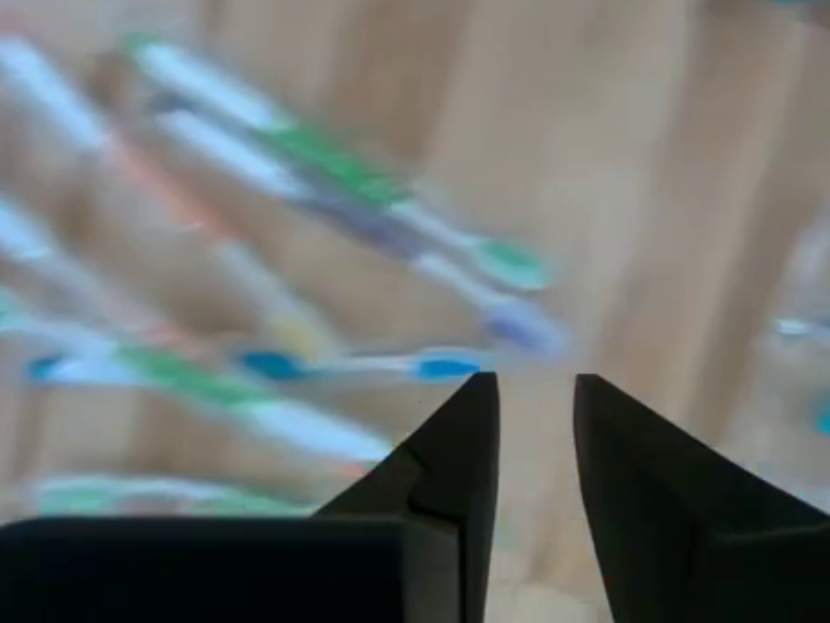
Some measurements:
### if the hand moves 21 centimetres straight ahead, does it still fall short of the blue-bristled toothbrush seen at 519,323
No.

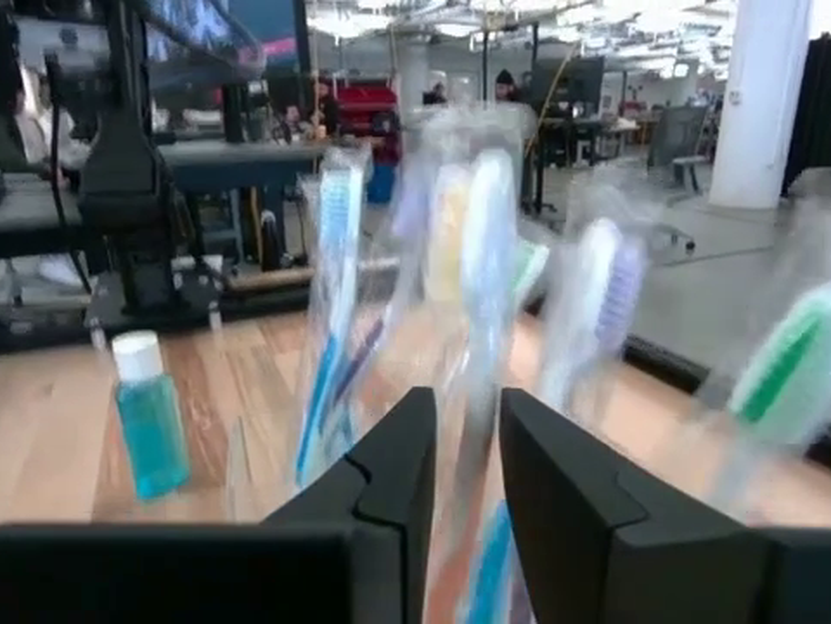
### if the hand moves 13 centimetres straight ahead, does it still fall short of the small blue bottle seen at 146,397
Yes.

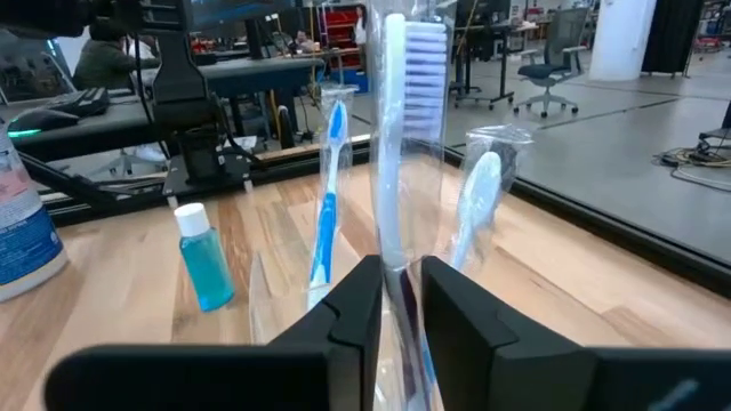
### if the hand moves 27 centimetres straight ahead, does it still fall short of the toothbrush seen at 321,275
No.

